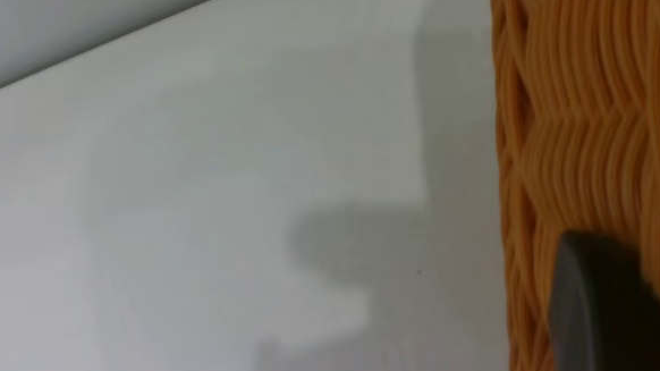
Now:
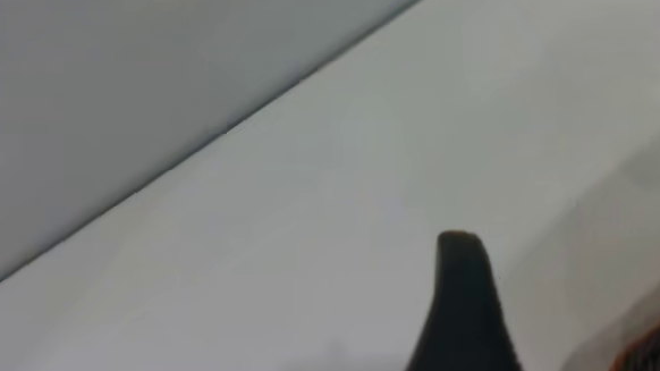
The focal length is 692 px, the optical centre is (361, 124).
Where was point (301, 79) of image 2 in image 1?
out of view
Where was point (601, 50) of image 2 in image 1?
out of view
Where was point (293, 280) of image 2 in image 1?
[312, 237]
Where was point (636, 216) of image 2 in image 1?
out of view
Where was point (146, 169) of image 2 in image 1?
[128, 3]
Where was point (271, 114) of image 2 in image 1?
out of view
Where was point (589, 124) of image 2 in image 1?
out of view
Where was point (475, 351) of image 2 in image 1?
on the gripper
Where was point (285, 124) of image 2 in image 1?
out of view
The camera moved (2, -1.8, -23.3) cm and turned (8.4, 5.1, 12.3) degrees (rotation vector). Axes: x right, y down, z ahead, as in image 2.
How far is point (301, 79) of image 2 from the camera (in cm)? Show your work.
Same point in image 1: out of view, so can't triangulate
Depth ≈ 61.9 cm
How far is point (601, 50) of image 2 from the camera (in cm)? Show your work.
Same point in image 1: out of view, so can't triangulate
Depth ≈ 58.6 cm
